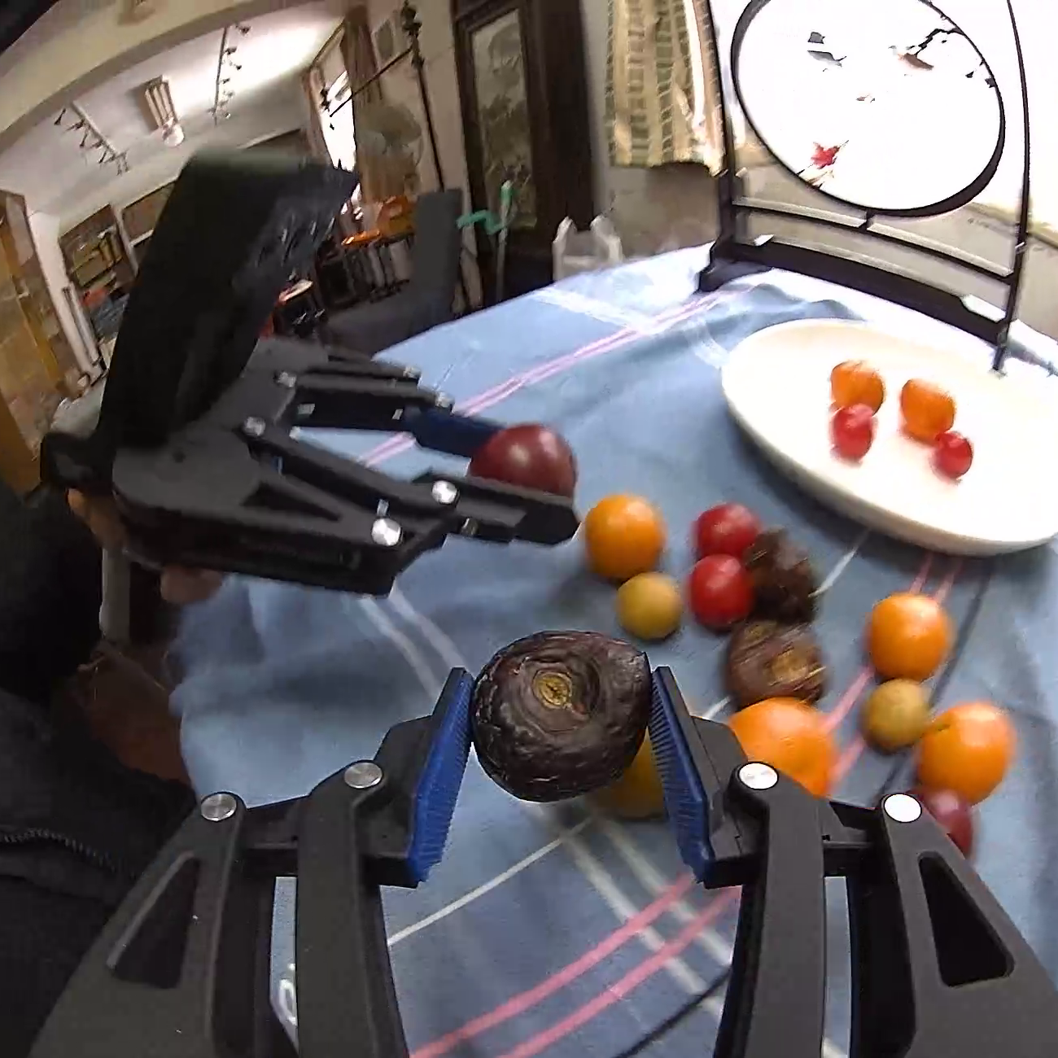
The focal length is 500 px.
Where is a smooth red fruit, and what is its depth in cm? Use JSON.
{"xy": [850, 424], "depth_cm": 24.3}
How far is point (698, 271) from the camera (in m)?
0.498
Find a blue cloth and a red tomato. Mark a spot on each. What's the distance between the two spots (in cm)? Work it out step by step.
Blue cloth: at (638, 380), depth ~ 34.9 cm
Red tomato: at (719, 589), depth ~ 19.0 cm
Difference in the image plane ~ 14.1 cm
Depth difference = 34.9 - 19.0 = 15.9 cm
Distance = sqrt(difference in the image plane**2 + depth difference**2) = sqrt(14.1**2 + 15.9**2) = 21.3 cm
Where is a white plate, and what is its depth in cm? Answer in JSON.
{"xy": [792, 376], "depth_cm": 32.6}
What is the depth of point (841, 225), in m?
0.385
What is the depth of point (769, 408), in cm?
29.9
